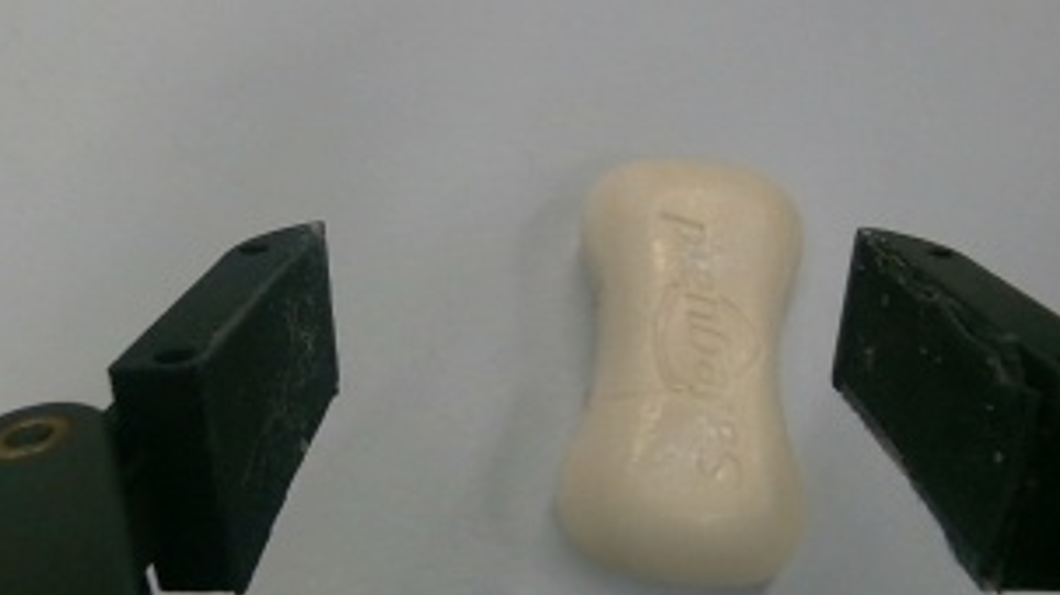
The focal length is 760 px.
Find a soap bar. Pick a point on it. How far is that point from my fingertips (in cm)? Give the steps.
Where the fingertips would meet: pixel (572, 261), depth ≈ 10.8 cm
Soap bar: pixel (680, 477), depth ≈ 14.9 cm
Ahead = object depth - fingertip depth = 14.9 - 10.8 = 4.1 cm
Right of the fingertips ≈ 2.3 cm
Down from the fingertips ≈ 4.1 cm
Distance = √(ahead² + right² + down²) = √(4.1² + 2.3² + 4.1²) = 6.2 cm
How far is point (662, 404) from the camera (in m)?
0.153
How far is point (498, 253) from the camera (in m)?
0.195
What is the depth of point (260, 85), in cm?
20.9
